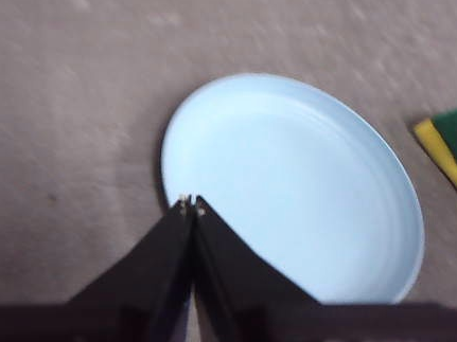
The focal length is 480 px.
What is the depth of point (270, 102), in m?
0.42
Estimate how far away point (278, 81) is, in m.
0.42
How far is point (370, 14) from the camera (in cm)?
58.2
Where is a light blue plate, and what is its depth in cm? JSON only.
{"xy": [306, 182], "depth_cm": 38.6}
